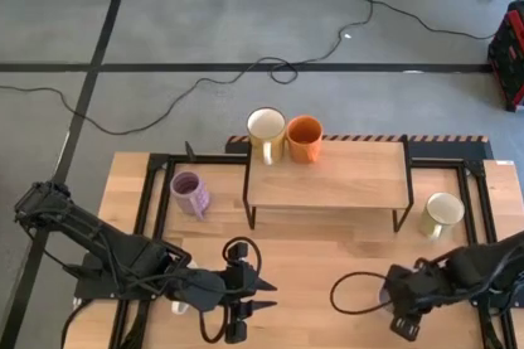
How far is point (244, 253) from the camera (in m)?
0.746
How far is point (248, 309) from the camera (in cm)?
72.2
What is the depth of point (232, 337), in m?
0.686
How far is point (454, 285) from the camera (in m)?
0.727
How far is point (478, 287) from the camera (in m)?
0.670
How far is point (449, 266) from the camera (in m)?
0.697
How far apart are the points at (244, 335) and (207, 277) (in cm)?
14.2
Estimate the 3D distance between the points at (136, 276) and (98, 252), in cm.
27.2
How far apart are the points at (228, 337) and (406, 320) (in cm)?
34.8
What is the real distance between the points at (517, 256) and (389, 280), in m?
0.239
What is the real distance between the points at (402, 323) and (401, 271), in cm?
10.3
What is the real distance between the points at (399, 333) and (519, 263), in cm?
31.9
